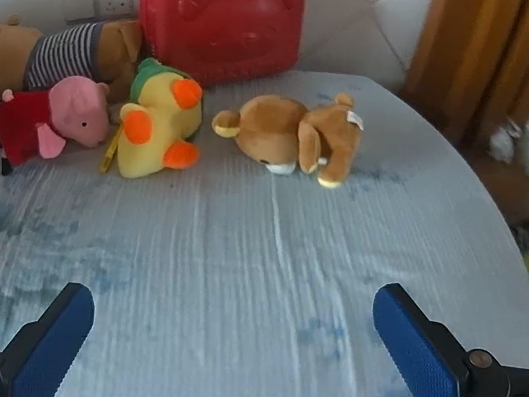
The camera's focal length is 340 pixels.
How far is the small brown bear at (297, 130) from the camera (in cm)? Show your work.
Actual span ~ 18.5 cm
Endpoints: (220, 111), (357, 145)
Apparent span = sqrt((357 - 220)**2 + (145 - 111)**2) = 141 px
Distance from the camera = focal length * actual span / apparent span = 340 * 18.5 / 141 = 44.6 cm
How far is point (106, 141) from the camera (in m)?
0.53
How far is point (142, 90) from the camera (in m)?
0.46
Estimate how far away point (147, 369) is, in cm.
30.6
